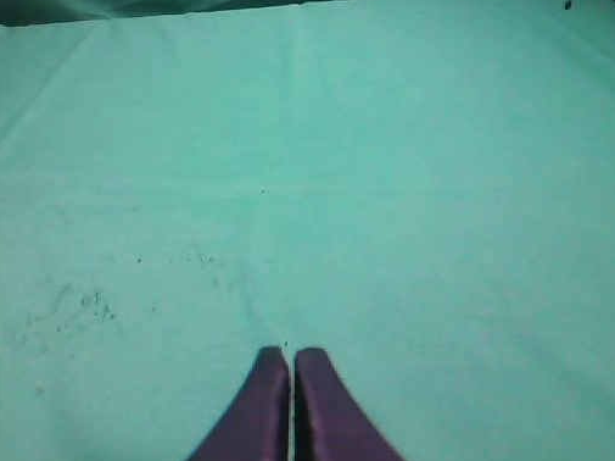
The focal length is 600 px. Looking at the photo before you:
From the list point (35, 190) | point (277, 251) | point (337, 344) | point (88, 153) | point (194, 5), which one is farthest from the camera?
point (194, 5)

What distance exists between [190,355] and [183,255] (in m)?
0.077

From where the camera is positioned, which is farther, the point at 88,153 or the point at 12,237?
the point at 88,153

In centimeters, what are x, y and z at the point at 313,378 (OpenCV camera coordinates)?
(0.1, 2.5, 10.0)

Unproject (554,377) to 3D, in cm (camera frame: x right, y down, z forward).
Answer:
(11.0, 6.5, 27.4)

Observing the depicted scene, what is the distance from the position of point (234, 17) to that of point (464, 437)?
0.520 m

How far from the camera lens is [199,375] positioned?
0.957ft

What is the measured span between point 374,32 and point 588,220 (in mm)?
309

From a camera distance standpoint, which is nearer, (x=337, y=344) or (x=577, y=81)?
(x=337, y=344)

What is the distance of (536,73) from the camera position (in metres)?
0.485

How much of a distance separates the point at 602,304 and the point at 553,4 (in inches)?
15.24

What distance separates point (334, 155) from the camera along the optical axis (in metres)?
0.425

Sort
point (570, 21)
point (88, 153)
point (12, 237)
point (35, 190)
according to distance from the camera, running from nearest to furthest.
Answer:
point (12, 237) → point (35, 190) → point (88, 153) → point (570, 21)

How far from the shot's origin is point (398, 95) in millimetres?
481

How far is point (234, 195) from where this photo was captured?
1.315 feet

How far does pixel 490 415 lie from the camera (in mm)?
263

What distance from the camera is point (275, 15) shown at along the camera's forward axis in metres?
0.636

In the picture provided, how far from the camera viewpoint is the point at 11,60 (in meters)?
0.614

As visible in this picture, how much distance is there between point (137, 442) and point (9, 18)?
2.090 feet

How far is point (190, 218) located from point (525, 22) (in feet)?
1.228

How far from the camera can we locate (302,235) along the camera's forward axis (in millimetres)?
363

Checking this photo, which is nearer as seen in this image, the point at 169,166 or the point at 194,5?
the point at 169,166

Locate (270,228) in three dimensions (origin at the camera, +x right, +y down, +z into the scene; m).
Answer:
(-0.023, -0.001, 0.371)
